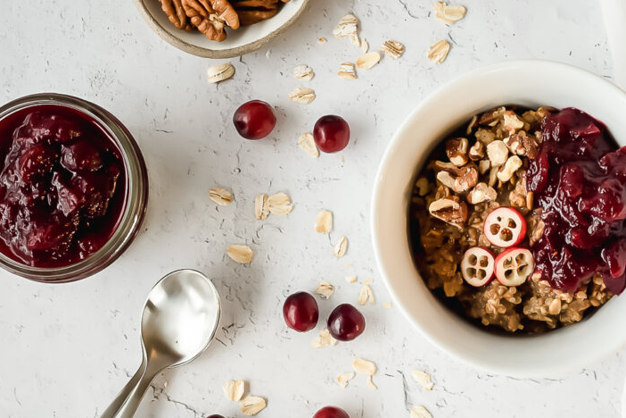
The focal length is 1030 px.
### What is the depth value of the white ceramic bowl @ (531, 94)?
about 425 millimeters

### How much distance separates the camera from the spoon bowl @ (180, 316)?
about 477 millimeters

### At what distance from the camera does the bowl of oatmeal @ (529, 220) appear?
about 423 millimeters

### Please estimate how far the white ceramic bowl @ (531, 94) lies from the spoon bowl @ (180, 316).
about 189 millimeters

